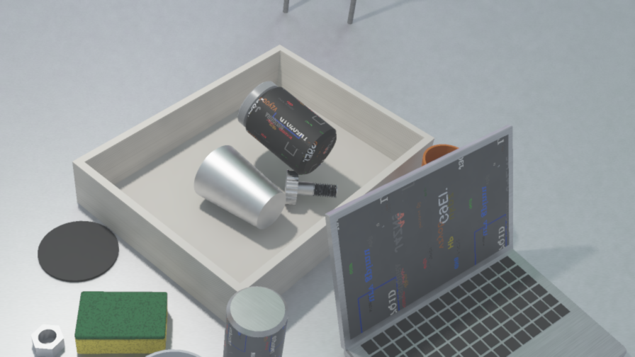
At what distance from the camera does the jar at pixel [287, 127] appear? Round it. Say it as you would aloud.
one hundred ten centimetres
I'd like the distance from the camera to the bolt at pixel [305, 188]. Round it. Say it as you would aloud.
one hundred fourteen centimetres
How far apart are the bolt at pixel [305, 188] and the jar at pixel [287, 127] in real space, point to point? Round it. Say it as you would aloud.
ten centimetres
I'm checking: the point at [475, 22] further than 250 centimetres from the camera? Write 1 for yes and 0 for no.
0
How far away from the viewer does the laptop at pixel [450, 268] sit? Round it. Say it as you would aloud.
one hundred six centimetres
depth from camera for the cup at pixel [239, 188]
Round it. Say it as you would aloud.
one hundred seven centimetres
Camera distance of the point at [572, 261]? Round it. Say it as you would aloud.
one hundred fourteen centimetres
Range to the point at [560, 216]? Round it. Say it as you would aloud.
one hundred twenty-one centimetres
